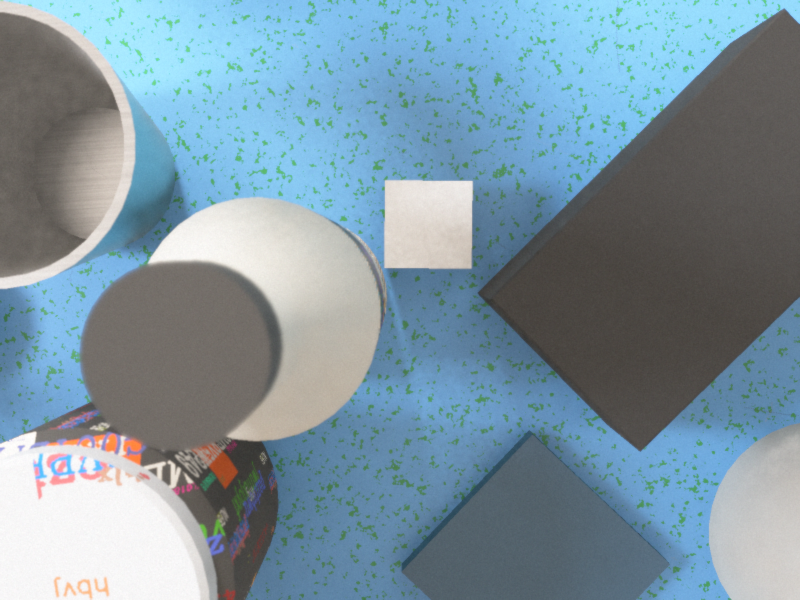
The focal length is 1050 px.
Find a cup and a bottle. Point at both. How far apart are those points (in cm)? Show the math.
Cup: at (70, 152), depth ≈ 38.9 cm
Bottle: at (235, 330), depth ≈ 16.4 cm
Offset across the image ≈ 11.3 cm
Depth offset = 38.9 - 16.4 = 22.5 cm
Distance = √(offset across the image² + depth offset²) = √(11.3² + 22.5²) = 25.2 cm
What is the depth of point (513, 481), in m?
0.388
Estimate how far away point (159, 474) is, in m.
0.285
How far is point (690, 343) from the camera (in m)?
0.339
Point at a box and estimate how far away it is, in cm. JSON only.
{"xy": [672, 244], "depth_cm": 33.8}
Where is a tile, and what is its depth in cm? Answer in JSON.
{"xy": [533, 539], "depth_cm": 38.9}
